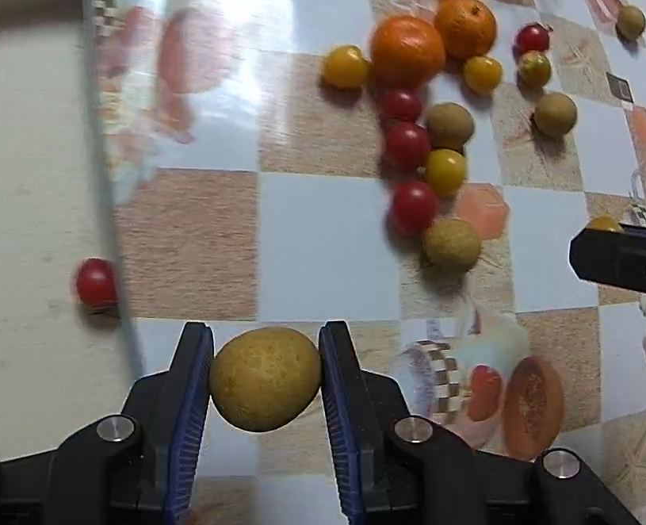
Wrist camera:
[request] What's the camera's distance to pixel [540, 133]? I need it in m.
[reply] 0.258 meters
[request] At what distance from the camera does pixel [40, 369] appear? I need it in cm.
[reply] 17.1 centimeters
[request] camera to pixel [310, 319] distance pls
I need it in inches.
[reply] 8.2 inches
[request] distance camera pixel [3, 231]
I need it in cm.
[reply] 17.5 centimeters
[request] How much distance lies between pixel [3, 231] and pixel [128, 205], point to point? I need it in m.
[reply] 0.058 meters
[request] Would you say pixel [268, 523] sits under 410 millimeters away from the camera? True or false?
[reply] true
